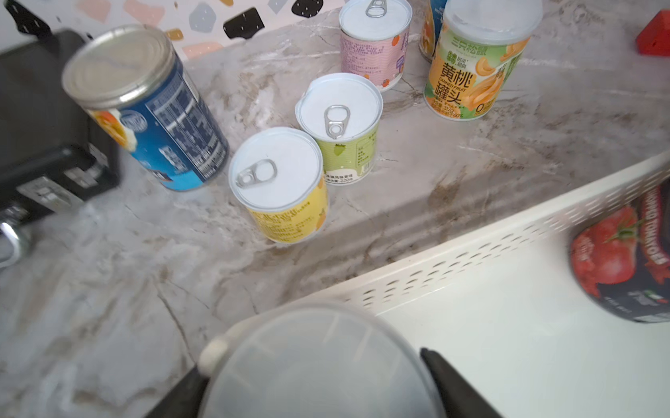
[request] distance from camera to the spot at x=564, y=302 in millimeters? Answer in JSON.
[reply] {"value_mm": 208}
[request] From the spot at x=514, y=341, how far is the spot at x=102, y=102 in millimeters? Answer in JSON.
[reply] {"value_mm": 334}
[request] Tell me how far it is between the spot at x=154, y=174 and the spot at x=527, y=260. In millimeters, please. Answer in JSON.
[reply] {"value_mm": 337}
[request] The spot at x=367, y=347 from the spot at x=564, y=302, distance in millimeters? Answer in JSON.
[reply] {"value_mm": 210}
